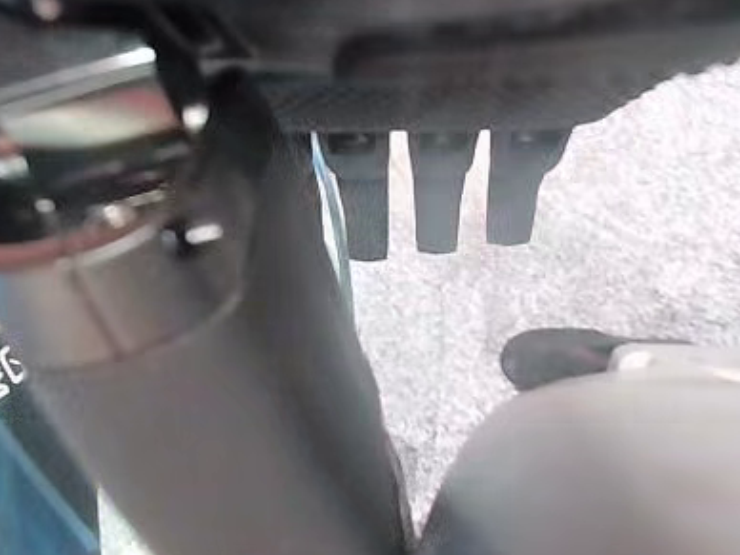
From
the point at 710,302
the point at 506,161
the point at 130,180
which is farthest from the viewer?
the point at 710,302

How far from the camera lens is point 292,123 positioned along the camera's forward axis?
0.07m

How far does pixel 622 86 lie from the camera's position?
6.7cm

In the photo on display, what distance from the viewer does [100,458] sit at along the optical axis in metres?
0.07

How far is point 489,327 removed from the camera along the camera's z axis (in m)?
0.62

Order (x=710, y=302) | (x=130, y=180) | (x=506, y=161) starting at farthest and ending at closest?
(x=710, y=302) → (x=506, y=161) → (x=130, y=180)

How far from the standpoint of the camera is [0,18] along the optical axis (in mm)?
54

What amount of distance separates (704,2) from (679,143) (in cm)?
59.0

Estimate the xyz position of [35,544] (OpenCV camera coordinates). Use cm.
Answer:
(-23.0, 18.4, 40.3)

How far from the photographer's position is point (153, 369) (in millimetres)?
63

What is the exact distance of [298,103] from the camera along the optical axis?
70 millimetres

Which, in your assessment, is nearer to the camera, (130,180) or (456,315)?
(130,180)

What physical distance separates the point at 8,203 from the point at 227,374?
2.8 cm

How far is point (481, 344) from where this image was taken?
622mm

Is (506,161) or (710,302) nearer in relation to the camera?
(506,161)

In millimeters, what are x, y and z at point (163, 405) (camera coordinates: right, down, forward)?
(-23, 14, 66)

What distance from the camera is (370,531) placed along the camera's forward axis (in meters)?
0.09

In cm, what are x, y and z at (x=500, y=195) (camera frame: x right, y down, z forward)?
(2.7, -1.7, 12.2)

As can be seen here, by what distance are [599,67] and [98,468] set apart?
7.5 cm

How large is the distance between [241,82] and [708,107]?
622 mm

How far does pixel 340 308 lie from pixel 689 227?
58.0 cm

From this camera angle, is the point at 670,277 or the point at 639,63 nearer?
the point at 639,63
